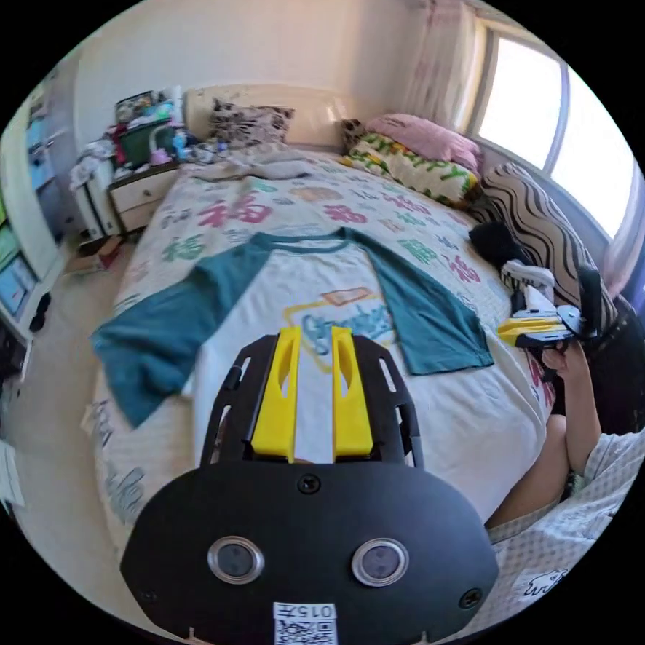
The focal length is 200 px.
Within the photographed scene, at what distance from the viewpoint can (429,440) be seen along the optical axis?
0.233 meters

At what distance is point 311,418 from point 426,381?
0.186 meters

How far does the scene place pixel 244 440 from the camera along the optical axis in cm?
6.0

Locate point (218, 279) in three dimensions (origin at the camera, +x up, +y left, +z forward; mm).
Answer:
(78, 186, 334)

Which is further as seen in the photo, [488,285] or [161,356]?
[488,285]

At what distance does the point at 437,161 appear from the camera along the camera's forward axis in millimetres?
1007

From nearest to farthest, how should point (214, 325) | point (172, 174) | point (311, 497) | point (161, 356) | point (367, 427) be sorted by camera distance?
1. point (311, 497)
2. point (367, 427)
3. point (161, 356)
4. point (214, 325)
5. point (172, 174)

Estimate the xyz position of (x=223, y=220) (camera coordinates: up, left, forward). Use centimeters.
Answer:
(28.7, 27.6, 49.4)

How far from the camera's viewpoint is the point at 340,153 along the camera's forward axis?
1.543 m

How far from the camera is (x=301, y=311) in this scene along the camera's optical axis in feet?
1.068

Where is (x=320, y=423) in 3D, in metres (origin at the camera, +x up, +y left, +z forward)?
(-0.124, 0.002, 0.233)

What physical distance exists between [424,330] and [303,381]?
236 mm

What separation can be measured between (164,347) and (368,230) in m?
0.569

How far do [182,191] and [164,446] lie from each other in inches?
38.47

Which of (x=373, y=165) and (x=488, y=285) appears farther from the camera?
(x=373, y=165)

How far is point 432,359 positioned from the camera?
1.027ft

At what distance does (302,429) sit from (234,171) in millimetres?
1071

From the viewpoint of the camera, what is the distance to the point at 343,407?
0.074 m

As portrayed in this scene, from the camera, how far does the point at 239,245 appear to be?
0.409m

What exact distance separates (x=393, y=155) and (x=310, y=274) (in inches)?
58.03

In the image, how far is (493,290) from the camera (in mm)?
498

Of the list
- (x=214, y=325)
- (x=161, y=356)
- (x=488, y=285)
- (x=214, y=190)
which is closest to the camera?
(x=161, y=356)

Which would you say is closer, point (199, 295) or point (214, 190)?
point (199, 295)
